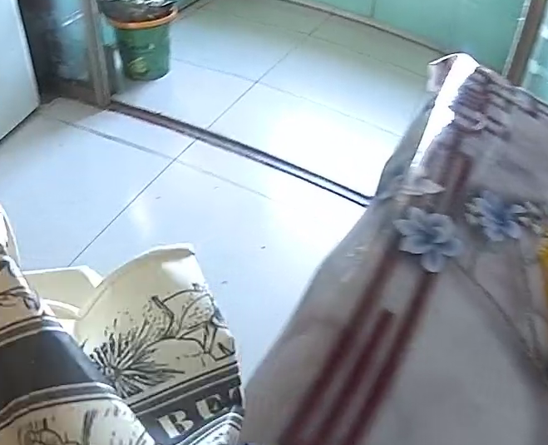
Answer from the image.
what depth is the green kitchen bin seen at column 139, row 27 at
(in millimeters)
roughly 1733 mm

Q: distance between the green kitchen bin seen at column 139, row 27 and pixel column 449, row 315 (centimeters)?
roughly 168.7 cm

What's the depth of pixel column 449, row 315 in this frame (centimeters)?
roughly 35.1 cm

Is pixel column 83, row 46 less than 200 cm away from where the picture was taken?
yes

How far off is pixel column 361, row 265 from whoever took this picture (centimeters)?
roughly 36.9 cm

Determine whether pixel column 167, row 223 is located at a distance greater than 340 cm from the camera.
no

